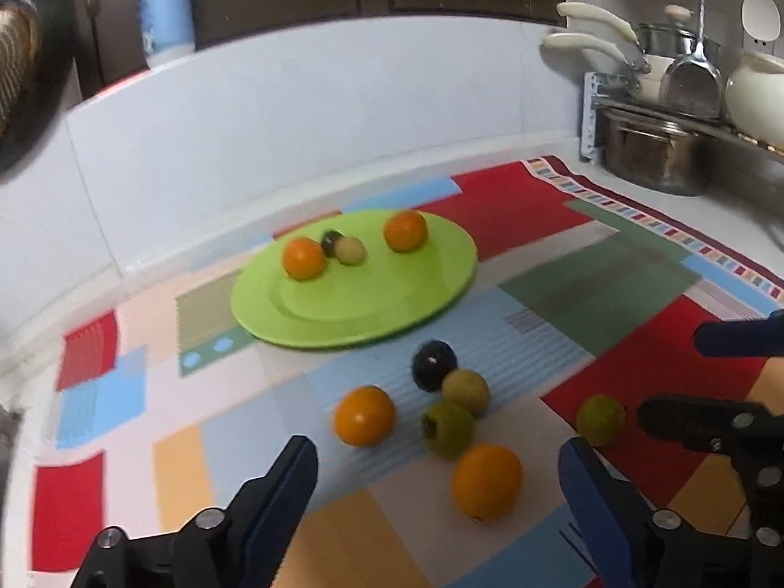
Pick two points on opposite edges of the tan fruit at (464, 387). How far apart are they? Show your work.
Physical size ≈ 2.8 cm
Opposite edges: (445, 377), (489, 401)
Size in pixels = sqrt((489 - 445)^2 + (401 - 377)^2) = 50 px
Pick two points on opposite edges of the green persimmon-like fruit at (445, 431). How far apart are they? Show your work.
Physical size ≈ 2.8 cm
Opposite edges: (432, 452), (462, 407)
Size in pixels = sqrt((462 - 432)^2 + (452 - 407)^2) = 54 px
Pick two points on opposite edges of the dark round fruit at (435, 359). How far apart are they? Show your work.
Physical size ≈ 3.1 cm
Opposite edges: (416, 385), (448, 344)
Size in pixels = sqrt((448 - 416)^2 + (385 - 344)^2) = 52 px
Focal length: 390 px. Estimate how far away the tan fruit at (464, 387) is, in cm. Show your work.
Depth = focal length * physical size / size in pixels = 390 * 2.8 / 50 = 21.8 cm
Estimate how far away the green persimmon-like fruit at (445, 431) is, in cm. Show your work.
Depth = focal length * physical size / size in pixels = 390 * 2.8 / 54 = 20.2 cm
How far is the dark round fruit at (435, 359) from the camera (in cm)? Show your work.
Depth = focal length * physical size / size in pixels = 390 * 3.1 / 52 = 23.2 cm
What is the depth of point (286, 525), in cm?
8.4
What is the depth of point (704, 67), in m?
0.344
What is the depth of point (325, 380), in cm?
25.0
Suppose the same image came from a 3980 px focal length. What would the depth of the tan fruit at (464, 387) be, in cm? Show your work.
Depth = focal length * physical size / size in pixels = 3980 * 2.8 / 50 = 222.9 cm
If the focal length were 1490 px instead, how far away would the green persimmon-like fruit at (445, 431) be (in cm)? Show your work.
Depth = focal length * physical size / size in pixels = 1490 * 2.8 / 54 = 77.3 cm
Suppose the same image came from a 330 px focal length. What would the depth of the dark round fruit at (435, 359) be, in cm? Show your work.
Depth = focal length * physical size / size in pixels = 330 * 3.1 / 52 = 19.7 cm
